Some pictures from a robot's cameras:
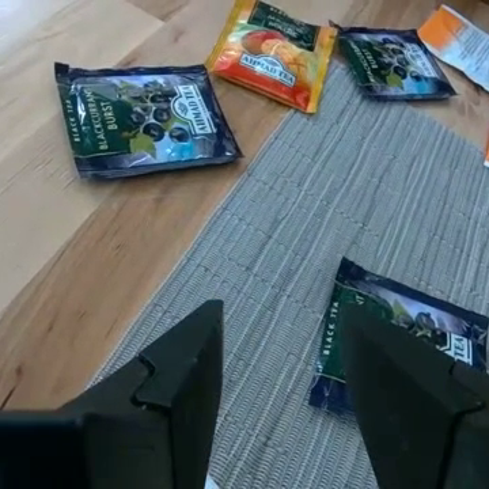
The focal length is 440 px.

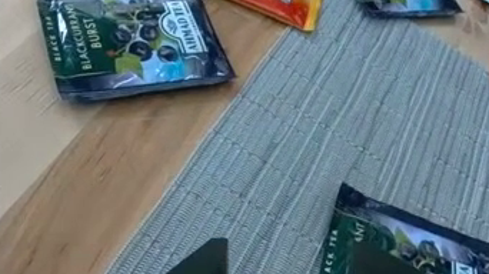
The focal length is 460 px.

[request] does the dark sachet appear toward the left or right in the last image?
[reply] left
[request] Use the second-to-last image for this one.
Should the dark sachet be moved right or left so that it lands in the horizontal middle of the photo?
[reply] right
